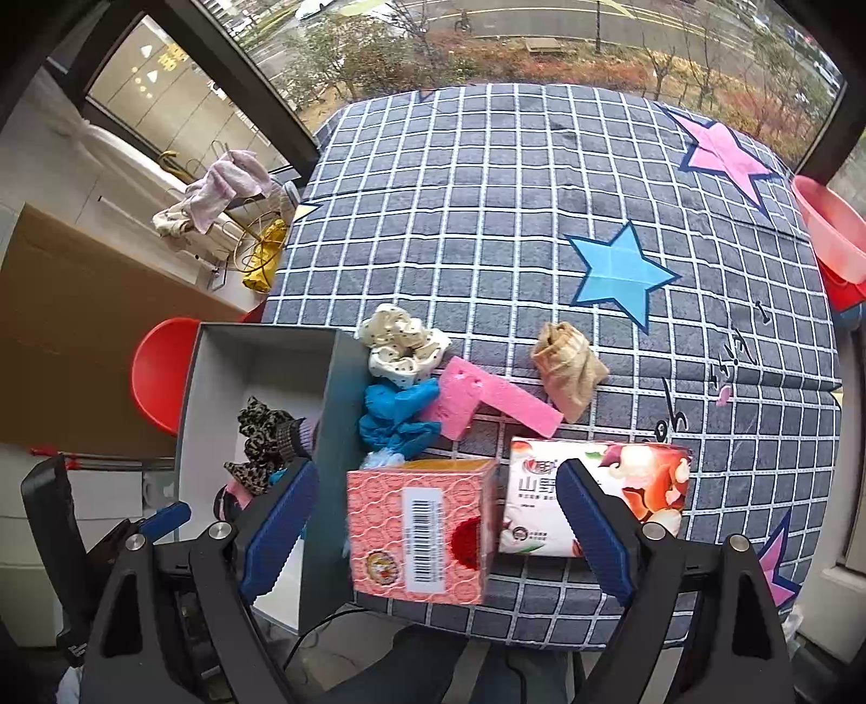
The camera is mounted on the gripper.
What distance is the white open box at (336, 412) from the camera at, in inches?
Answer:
roughly 10.3 inches
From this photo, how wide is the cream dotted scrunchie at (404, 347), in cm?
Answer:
roughly 8.0 centimetres
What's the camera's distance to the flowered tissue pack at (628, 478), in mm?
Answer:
roughly 211 millimetres
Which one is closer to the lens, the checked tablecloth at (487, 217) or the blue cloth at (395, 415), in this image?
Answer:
the blue cloth
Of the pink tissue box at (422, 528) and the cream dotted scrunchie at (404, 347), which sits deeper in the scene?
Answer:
the cream dotted scrunchie
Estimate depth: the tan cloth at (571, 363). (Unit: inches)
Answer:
roughly 10.0 inches
